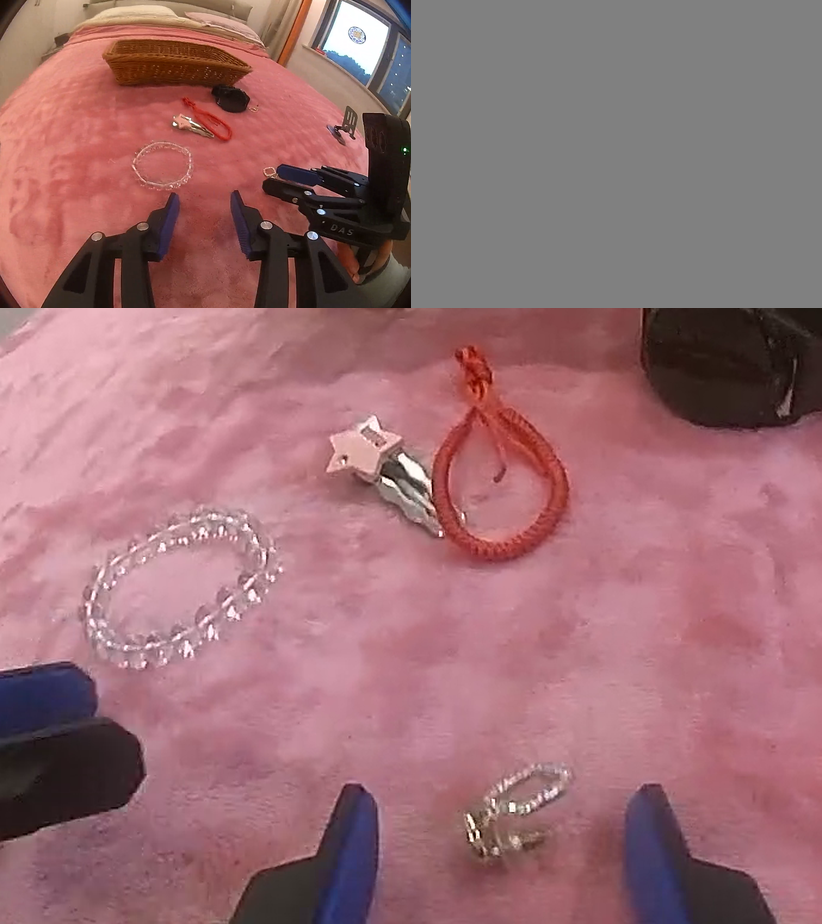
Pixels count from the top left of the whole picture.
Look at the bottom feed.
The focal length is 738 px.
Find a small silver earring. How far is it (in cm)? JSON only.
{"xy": [513, 809], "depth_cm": 12.9}
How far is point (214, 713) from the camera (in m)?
0.157
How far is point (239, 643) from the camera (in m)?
0.170
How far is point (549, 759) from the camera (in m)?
0.134
